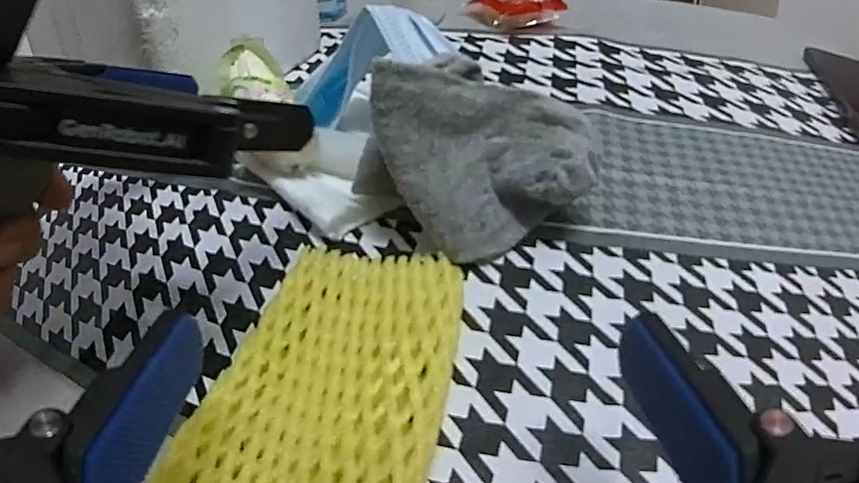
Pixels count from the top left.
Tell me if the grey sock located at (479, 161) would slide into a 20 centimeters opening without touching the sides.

Yes.

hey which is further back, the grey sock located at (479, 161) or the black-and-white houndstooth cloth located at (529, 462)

The more distant is the grey sock.

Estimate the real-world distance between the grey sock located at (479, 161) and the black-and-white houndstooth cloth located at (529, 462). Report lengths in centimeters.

12 centimeters or so.

